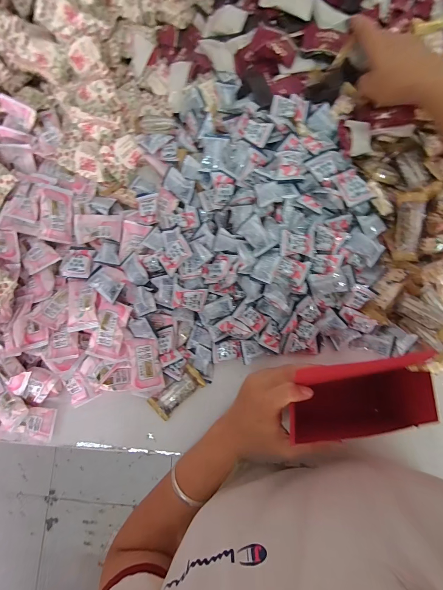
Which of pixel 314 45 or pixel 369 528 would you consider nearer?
pixel 369 528

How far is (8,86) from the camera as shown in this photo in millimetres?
381

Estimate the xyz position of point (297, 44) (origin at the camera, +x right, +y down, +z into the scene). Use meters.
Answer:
(0.102, -0.337, 0.367)

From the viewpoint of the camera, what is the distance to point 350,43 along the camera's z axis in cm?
32.5

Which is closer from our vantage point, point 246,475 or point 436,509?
point 436,509

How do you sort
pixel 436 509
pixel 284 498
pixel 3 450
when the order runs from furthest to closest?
1. pixel 3 450
2. pixel 284 498
3. pixel 436 509

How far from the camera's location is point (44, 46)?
368mm

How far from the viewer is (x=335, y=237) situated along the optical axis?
311 millimetres

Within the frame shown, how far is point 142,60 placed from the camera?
0.401m

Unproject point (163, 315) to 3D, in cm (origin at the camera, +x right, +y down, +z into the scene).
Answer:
(-7.4, 2.6, 35.2)

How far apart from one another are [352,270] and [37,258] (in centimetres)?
39.9

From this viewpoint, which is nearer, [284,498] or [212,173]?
[284,498]

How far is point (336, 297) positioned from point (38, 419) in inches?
16.13

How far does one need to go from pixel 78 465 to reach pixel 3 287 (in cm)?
102.9

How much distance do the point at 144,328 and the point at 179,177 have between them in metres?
0.195

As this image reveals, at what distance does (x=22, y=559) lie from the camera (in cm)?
103.0

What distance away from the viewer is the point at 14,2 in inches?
14.52

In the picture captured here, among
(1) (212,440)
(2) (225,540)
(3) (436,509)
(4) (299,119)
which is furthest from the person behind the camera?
(4) (299,119)

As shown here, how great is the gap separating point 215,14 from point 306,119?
0.209 m

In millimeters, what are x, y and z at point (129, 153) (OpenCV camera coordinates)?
(-131, -200, 387)

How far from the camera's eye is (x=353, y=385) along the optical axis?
0.339m

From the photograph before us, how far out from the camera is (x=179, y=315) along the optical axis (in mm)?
334

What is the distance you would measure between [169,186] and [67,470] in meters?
1.173
